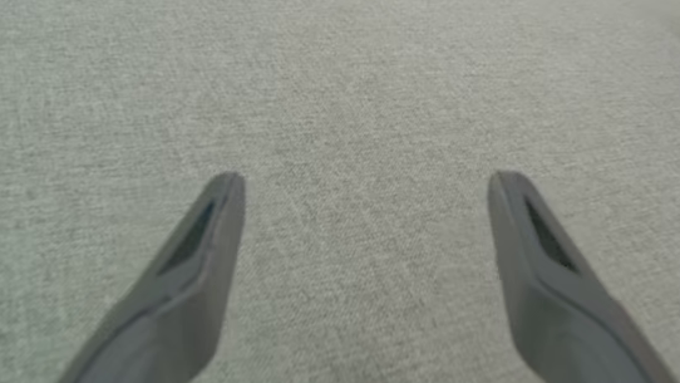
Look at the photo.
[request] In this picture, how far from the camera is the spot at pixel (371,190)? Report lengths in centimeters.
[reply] About 18.3 cm.
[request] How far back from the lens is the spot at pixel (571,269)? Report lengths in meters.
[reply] About 0.083 m.
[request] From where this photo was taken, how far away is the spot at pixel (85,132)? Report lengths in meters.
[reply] About 0.173 m.
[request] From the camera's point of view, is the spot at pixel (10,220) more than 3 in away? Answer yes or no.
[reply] Yes.
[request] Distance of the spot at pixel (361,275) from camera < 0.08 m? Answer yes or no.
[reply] No.
